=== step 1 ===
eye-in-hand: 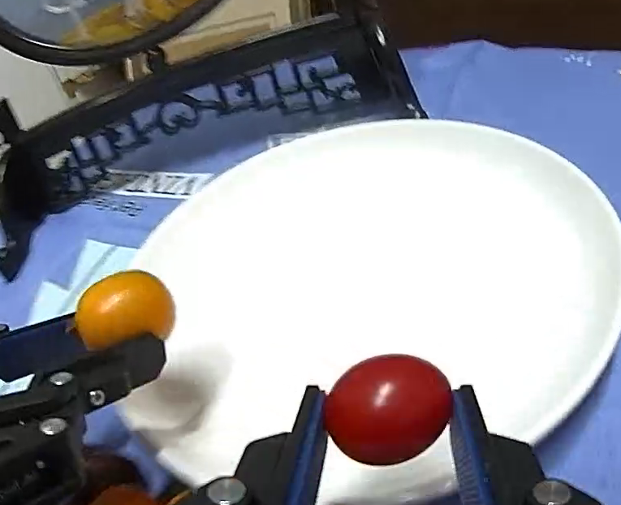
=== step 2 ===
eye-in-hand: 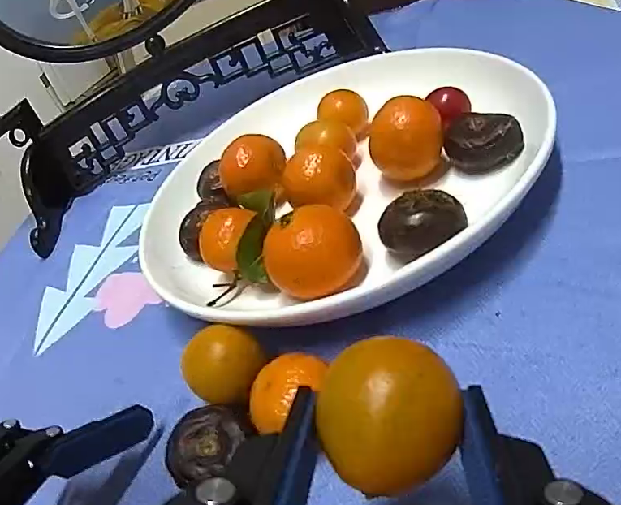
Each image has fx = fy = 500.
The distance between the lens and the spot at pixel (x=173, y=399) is 24 cm.
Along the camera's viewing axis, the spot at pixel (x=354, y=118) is 31 cm out.
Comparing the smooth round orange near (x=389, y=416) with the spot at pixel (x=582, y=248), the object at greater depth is the spot at pixel (x=582, y=248).
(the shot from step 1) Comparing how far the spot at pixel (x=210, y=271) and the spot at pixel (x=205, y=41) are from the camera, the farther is the spot at pixel (x=205, y=41).
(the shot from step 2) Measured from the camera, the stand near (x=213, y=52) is 44 cm away.
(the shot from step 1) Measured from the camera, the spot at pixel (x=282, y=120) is 42 cm away.
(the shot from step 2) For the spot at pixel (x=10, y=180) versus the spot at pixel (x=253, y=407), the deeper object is the spot at pixel (x=10, y=180).
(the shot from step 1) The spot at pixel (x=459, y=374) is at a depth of 20 cm.
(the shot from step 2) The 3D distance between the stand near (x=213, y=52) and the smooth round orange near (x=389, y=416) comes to 42 cm.
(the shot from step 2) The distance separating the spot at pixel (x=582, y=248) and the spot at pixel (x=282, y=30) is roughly 36 cm.
